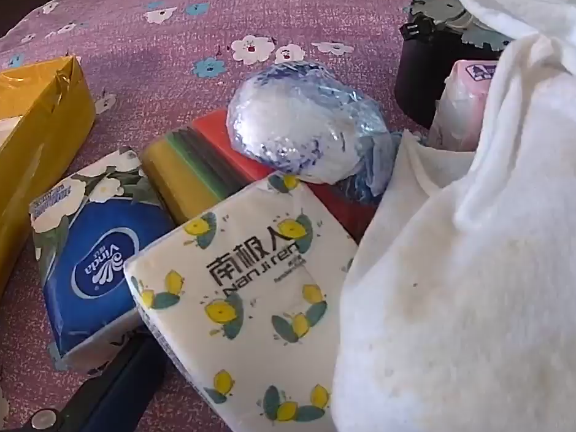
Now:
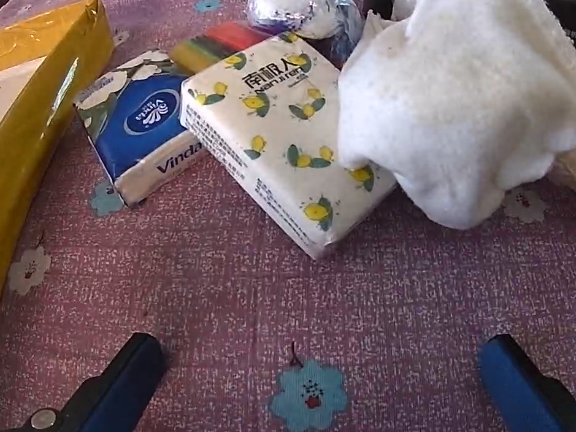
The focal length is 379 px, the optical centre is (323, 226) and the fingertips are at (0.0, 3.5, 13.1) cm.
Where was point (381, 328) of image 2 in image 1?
out of view
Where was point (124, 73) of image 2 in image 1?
[82, 186]
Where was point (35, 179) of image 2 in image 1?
out of view
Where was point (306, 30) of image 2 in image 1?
[309, 175]
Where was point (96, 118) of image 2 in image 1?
[46, 251]
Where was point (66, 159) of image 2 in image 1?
[27, 275]
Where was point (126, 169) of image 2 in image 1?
[73, 345]
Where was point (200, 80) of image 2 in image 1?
[148, 263]
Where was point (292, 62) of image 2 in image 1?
[284, 234]
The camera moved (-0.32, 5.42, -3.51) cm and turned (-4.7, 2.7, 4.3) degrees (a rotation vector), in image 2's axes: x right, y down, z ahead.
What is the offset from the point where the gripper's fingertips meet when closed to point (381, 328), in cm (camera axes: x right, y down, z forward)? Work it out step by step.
Same point in image 1: out of view, so can't triangulate
Estimated depth ≈ 11.5 cm
Right of the camera = (x − centre x) × depth ÷ focal length = (381 − 323) × 11.5 ÷ 379 = 1.8 cm
Down from the camera = (y − centre y) × depth ÷ focal length = (328 − 226) × 11.5 ÷ 379 = 3.1 cm
From the fingertips = (right, down, depth) − fingertips = (1.8, 3.1, 11.5) − (0.0, 3.5, 13.1) = (1.8, -0.4, -1.6) cm
Between the fingers? yes
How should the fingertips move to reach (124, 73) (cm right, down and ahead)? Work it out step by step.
Same point in image 1: (82, 186)
Lens distortion: too large to triangulate
Estimated depth ≈ 14.9 cm
Right of the camera ≈ -9.3 cm
Down from the camera ≈ -7.2 cm
From the fingertips = (right, down, depth) − fingertips = (-9.3, -7.2, 14.9) − (0.0, 3.5, 13.1) = (-9.3, -10.7, 1.8) cm
Between the fingers? no
